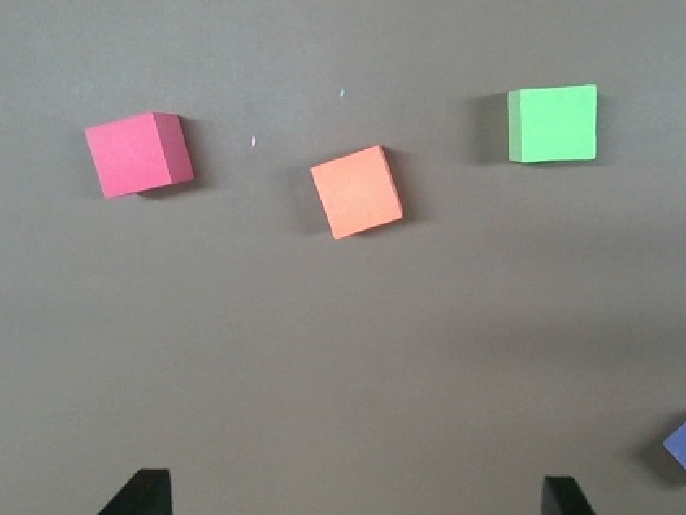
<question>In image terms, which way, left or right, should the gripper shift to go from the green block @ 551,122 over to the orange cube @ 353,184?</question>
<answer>left</answer>
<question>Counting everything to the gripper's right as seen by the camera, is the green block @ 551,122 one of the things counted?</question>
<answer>yes</answer>
